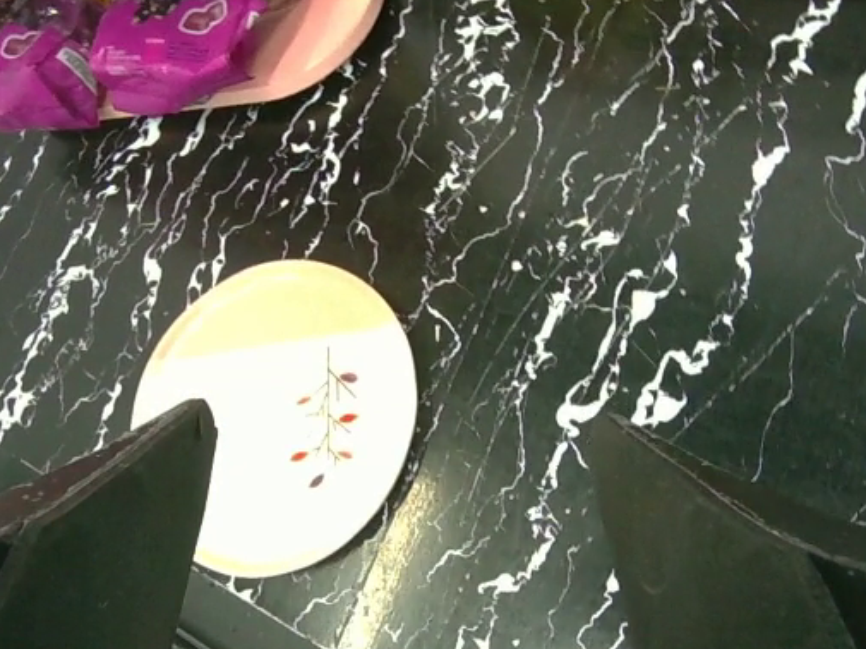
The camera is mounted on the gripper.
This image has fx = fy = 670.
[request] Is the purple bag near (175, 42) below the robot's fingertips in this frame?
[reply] No
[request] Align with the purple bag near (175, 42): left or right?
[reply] Left
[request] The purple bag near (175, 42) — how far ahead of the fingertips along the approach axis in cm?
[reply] 39.1 centimeters
